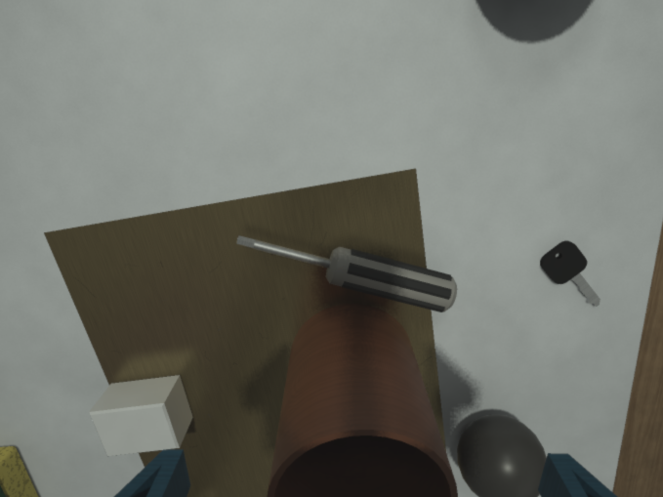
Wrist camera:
[INFO] the block at (142, 416) depth (from camera): 265 mm
[INFO] lens-to-point (612, 328) distance: 280 mm
[INFO] sensor-to-ball at (501, 461) distance: 257 mm
[INFO] farther from lens, point (375, 111) or point (624, 309): Point (624, 309)
[INFO] depth at the key at (568, 269): 262 mm
[INFO] depth at the screwdriver at (375, 275): 241 mm
[INFO] point (148, 194) depth value: 251 mm
